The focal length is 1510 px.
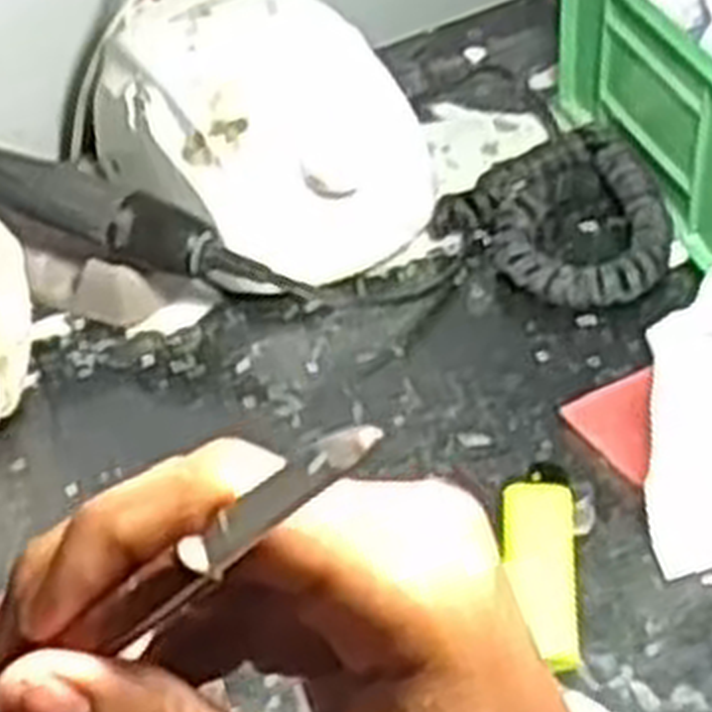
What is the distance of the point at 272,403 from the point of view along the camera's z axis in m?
0.56

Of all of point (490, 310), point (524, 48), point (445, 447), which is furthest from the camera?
point (524, 48)

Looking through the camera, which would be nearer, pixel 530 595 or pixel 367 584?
pixel 367 584

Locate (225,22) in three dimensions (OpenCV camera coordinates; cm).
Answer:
(-5.3, -13.6, 60.8)

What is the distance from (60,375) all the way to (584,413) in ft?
0.65

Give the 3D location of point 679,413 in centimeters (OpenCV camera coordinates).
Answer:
(10.1, 1.7, 49.0)

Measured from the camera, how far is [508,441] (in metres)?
0.54

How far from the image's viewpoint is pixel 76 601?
282 millimetres

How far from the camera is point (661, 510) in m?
0.49

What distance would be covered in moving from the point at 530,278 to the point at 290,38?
137 millimetres

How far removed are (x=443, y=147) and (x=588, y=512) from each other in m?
0.21

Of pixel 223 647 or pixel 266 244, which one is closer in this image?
pixel 223 647

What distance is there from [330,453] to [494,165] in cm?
40.1

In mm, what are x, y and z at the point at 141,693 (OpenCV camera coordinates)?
(-40, 62, 282)

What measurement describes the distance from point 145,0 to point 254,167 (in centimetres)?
10.5

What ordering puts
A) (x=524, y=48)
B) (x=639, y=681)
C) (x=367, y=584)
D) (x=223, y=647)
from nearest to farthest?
1. (x=367, y=584)
2. (x=223, y=647)
3. (x=639, y=681)
4. (x=524, y=48)

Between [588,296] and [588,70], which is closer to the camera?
[588,296]

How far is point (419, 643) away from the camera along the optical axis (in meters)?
0.28

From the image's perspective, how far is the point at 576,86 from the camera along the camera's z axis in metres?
0.66

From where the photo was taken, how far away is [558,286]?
58.6 cm

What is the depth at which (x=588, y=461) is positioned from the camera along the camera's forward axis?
53.6 cm

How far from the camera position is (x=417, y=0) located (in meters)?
0.78

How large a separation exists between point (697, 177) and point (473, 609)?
35.0 centimetres
